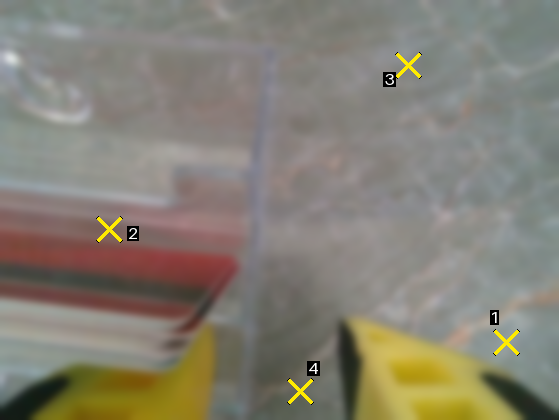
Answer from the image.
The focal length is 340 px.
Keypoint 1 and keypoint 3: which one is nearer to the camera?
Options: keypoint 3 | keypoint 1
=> keypoint 1
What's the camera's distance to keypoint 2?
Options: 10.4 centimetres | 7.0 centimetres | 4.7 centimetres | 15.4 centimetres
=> 15.4 centimetres
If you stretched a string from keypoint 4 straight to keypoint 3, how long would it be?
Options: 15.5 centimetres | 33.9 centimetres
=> 15.5 centimetres
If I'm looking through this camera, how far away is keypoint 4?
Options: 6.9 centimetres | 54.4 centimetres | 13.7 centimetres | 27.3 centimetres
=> 13.7 centimetres
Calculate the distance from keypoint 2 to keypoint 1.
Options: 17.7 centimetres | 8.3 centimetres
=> 17.7 centimetres
